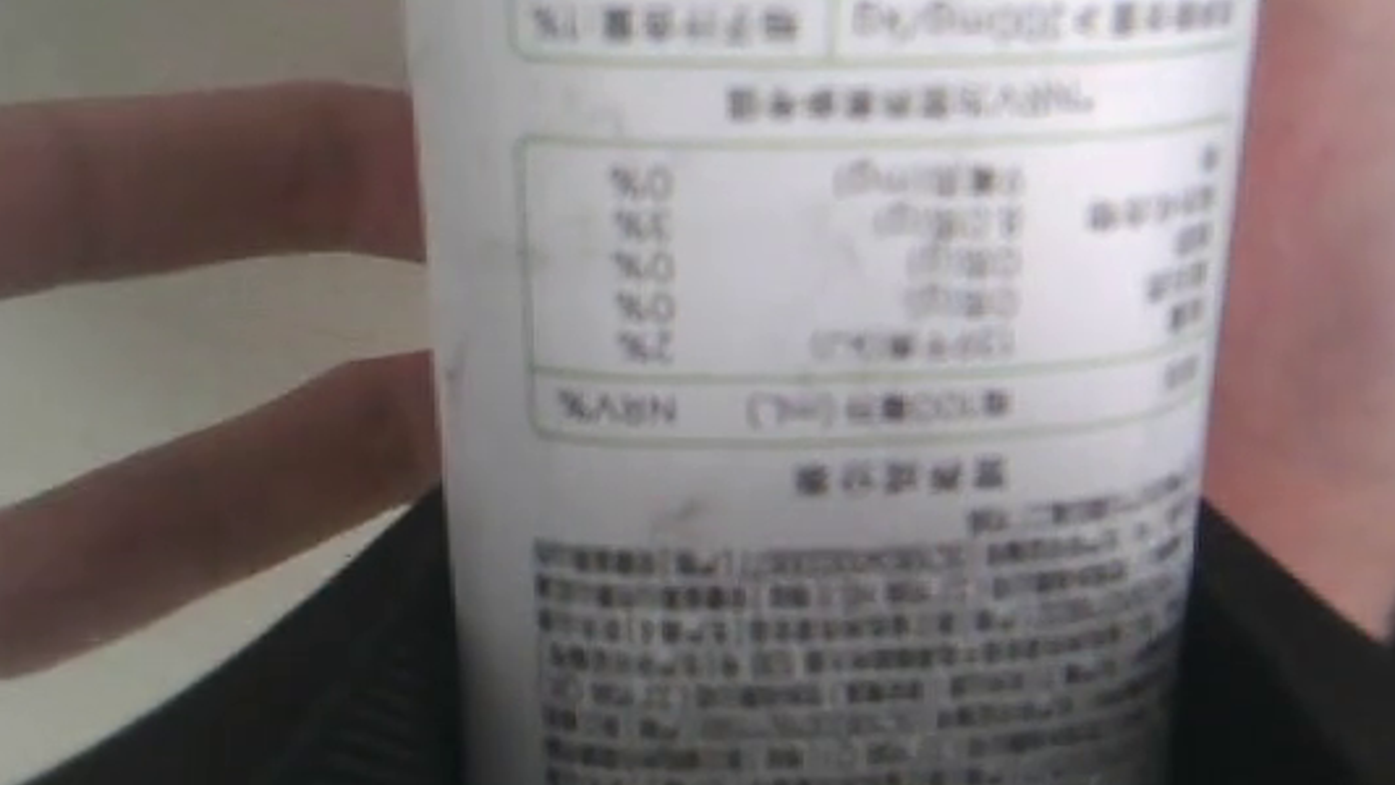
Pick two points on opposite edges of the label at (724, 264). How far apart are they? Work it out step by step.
Actual size ≈ 5.3 cm
Edges: (430, 264), (1226, 264)
Apparent size = 1226 - 430 = 796 px
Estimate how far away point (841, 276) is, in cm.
7.7
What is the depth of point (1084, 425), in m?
0.083
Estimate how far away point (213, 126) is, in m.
0.132
